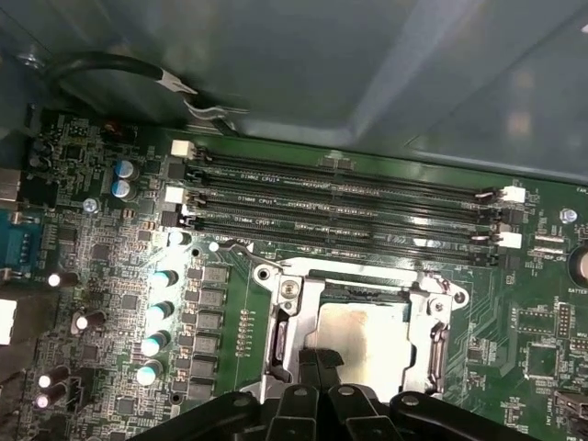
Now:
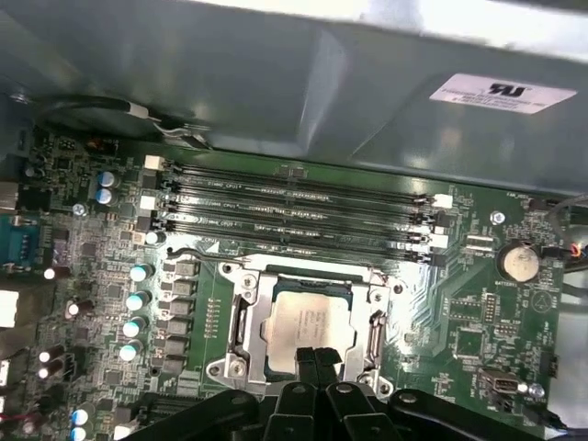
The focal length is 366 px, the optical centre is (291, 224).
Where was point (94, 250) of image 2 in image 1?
[106, 253]
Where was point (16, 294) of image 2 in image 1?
[13, 304]
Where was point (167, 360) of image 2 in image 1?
[192, 384]
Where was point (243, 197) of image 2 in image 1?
[281, 191]
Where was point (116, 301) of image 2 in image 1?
[131, 314]
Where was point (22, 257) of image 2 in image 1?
[22, 261]
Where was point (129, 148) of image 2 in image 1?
[149, 135]
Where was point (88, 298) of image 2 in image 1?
[99, 309]
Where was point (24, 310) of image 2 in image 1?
[21, 323]
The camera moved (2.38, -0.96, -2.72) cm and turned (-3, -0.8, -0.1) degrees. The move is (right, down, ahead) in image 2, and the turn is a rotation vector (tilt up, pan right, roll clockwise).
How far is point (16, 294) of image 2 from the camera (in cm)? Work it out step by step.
In image 1: (13, 304)
Lens distortion: small
Without the rotation = (13, 304) rotated by (3, 0.8, 0.1) degrees = (24, 283)
Parallax in y = 283 - 294 = -11 px
Pixels from centre = 283 - 224 = 59 px
Depth = (focal length * move down - pixels from centre * move ahead) / parallax = (366 * (-0.96) - 59 * (-2.72)) / (-11) = (-351.36 - (-160.48)) / (-11) = -190.88 / (-11) = 17.4 cm
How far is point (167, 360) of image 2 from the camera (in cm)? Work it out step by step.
In image 1: (192, 384)
Lens distortion: small
Without the rotation = (192, 384) rotated by (3, 0.8, 0.1) degrees = (199, 361)
Parallax in x = 199 - 167 = 32 px
Pixels from centre = 199 - 291 = -92 px
Depth = (focal length * move right - pixels from centre * move ahead) / parallax = (366 * 2.38 - (-92) * (-2.72)) / 32 = (871.08 - 250.24) / 32 = 620.84 / 32 = 19.4 cm
